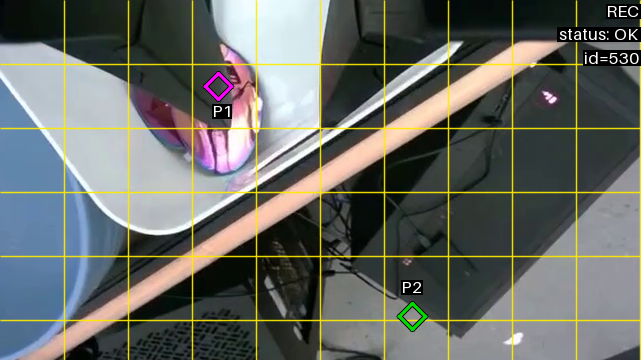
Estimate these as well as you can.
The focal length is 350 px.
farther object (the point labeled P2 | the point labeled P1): point labeled P2
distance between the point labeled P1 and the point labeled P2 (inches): 47.6
